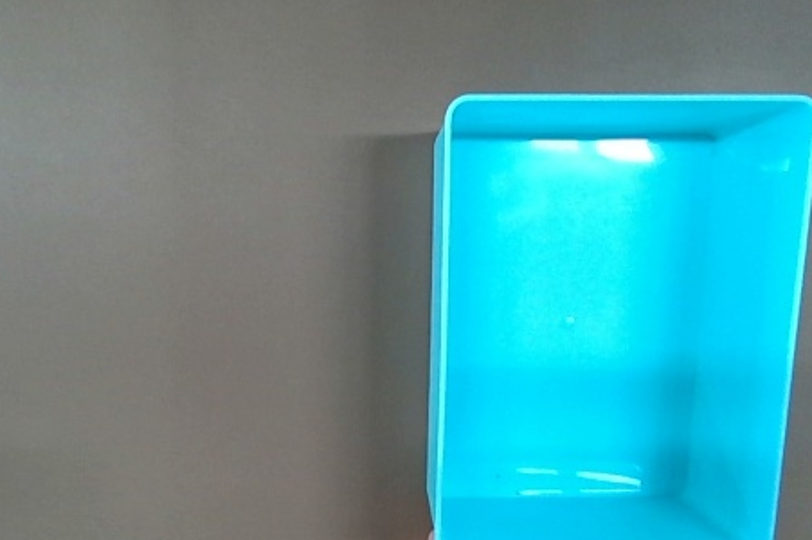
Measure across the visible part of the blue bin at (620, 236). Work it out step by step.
Actual size ≈ 24.4 cm
Edge pixels: (433, 326), (795, 335)
Apparent size = √((795 − 433)² + (335 − 326)²) = 362 px
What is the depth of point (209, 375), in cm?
56.8
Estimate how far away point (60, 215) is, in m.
0.548
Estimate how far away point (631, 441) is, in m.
0.581
